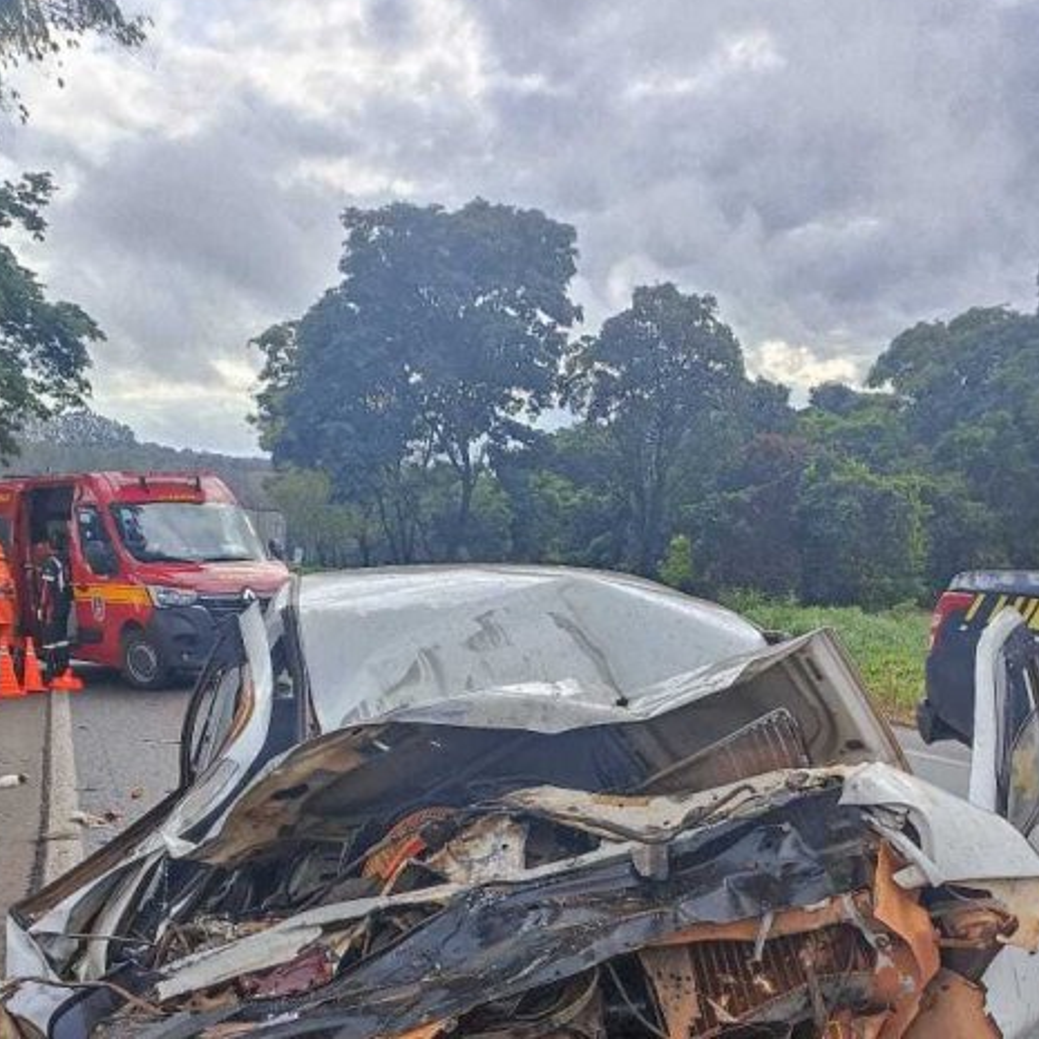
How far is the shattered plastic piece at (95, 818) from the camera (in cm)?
649.6
